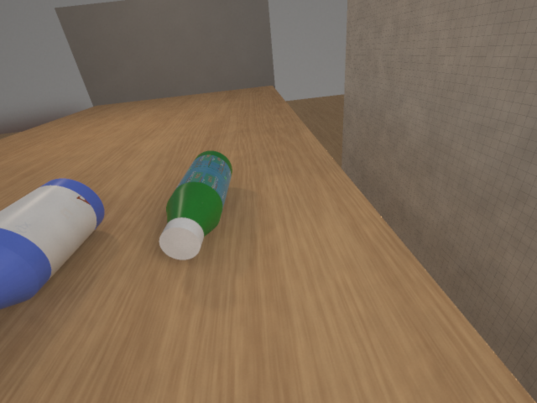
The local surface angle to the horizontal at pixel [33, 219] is 41°.
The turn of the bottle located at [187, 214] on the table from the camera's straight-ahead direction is 2°.
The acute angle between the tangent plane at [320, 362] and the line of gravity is 90°.
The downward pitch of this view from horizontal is 29°.
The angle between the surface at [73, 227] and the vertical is 4°.
